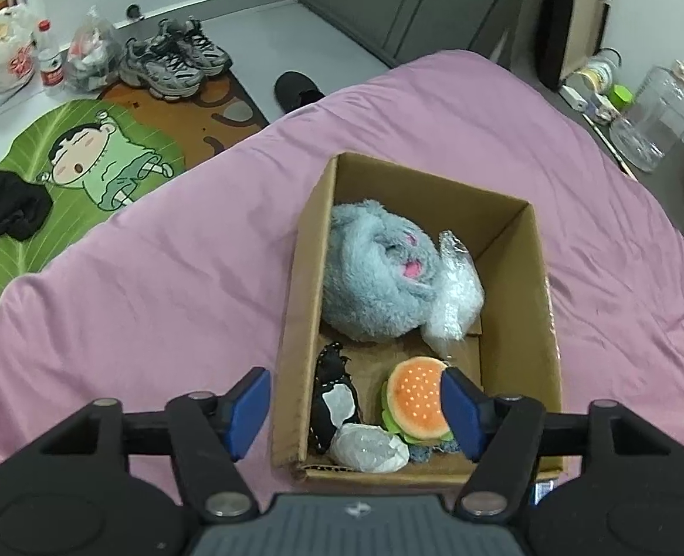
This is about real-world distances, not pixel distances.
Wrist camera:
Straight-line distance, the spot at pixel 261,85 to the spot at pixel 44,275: 94.5cm.
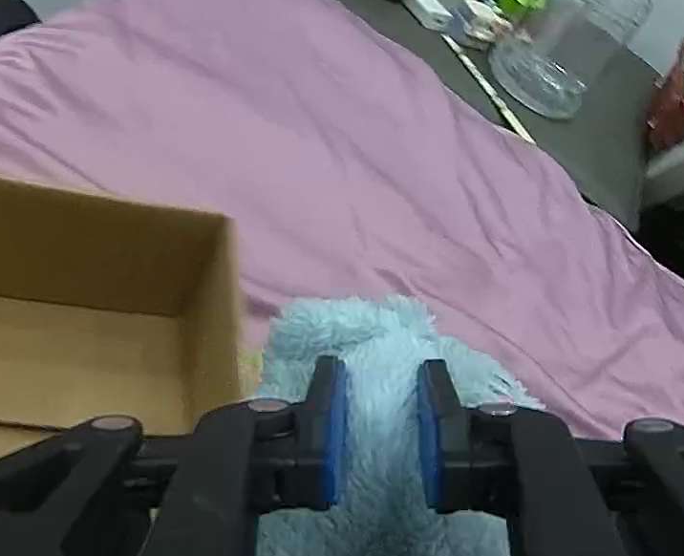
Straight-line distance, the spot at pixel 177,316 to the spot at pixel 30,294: 7.7cm.
